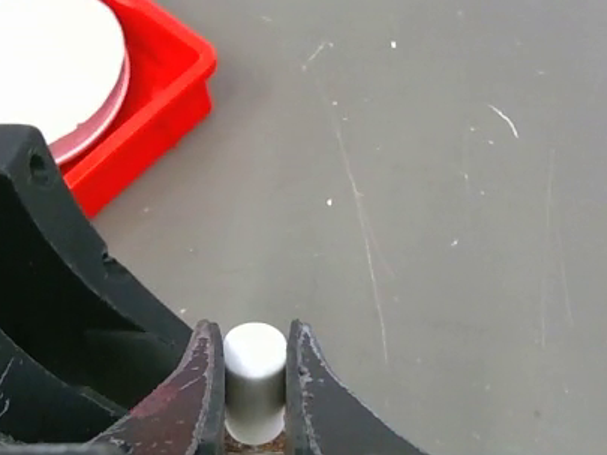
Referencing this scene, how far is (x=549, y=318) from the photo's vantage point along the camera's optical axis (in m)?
0.47

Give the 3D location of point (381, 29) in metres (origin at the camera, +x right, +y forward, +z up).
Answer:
(0.079, 0.612, 0.202)

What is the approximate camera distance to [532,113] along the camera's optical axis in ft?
1.82

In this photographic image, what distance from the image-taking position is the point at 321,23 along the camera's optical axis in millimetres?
622

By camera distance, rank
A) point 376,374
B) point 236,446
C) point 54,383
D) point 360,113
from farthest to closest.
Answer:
1. point 360,113
2. point 376,374
3. point 236,446
4. point 54,383

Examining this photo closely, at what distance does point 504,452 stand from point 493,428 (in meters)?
0.02

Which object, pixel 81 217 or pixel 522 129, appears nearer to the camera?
pixel 81 217

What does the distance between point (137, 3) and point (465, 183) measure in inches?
13.54

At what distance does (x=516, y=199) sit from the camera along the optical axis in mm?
519

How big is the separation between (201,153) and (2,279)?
436 mm

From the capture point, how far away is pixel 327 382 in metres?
0.10

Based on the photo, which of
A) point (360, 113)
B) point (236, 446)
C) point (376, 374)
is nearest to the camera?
point (236, 446)

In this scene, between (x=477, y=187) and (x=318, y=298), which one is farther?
(x=477, y=187)

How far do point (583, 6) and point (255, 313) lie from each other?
17.61 inches

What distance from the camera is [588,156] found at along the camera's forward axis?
53.2 centimetres

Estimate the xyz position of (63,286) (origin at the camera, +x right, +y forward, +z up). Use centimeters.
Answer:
(-5.8, 13.9, -1.4)

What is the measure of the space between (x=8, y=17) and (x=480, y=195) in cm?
49.3

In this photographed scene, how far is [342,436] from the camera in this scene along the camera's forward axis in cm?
8.0

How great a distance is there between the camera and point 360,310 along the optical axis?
0.49m

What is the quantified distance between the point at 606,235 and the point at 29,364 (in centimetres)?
49.3

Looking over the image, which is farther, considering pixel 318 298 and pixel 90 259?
pixel 318 298

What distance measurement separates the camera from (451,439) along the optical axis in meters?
0.44

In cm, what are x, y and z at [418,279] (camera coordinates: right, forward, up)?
(9.6, 49.4, -4.4)
